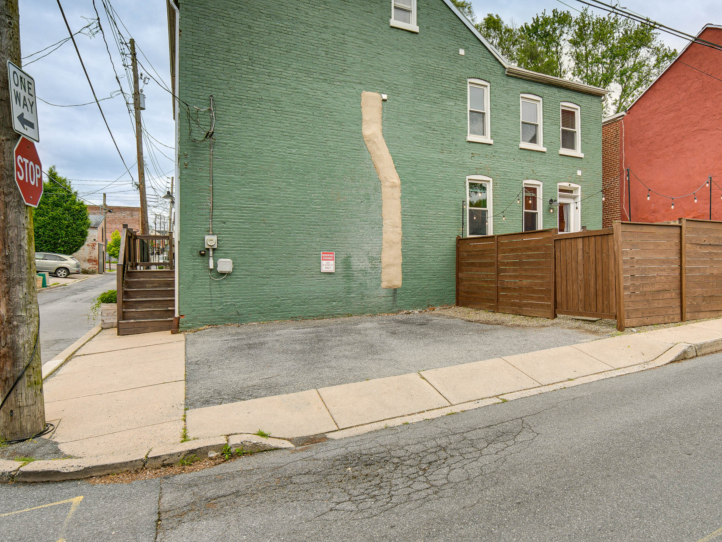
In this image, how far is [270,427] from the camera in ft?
17.4

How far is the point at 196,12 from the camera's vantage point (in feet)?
39.8

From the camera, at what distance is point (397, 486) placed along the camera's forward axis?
3816 mm

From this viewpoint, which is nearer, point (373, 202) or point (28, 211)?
point (28, 211)

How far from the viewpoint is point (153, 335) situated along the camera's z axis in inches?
449

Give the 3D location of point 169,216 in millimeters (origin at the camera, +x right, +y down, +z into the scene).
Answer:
(-10430, -3100, 30160)

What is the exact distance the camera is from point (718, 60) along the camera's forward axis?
1533 centimetres

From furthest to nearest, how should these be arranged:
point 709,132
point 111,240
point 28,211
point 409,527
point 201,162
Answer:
point 111,240 > point 709,132 > point 201,162 > point 28,211 > point 409,527

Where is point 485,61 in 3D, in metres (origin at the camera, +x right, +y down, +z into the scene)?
(3.92, -6.51, 14.94)

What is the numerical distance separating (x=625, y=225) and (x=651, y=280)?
4.31 ft

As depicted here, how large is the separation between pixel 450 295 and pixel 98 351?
8.47 meters

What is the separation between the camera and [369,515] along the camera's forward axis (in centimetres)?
339

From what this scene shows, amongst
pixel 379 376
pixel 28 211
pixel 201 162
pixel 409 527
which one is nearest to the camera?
pixel 409 527

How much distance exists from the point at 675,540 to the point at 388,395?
3772mm

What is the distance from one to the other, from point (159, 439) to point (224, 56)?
32.4 ft

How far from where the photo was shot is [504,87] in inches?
599

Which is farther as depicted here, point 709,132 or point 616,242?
point 709,132

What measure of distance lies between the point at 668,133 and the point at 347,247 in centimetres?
1382

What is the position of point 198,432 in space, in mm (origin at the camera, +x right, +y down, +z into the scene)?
(-1544, 1591, 5246)

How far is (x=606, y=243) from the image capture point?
29.4 ft

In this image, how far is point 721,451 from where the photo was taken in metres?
3.67

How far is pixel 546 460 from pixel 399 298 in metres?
9.68

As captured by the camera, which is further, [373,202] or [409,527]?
[373,202]
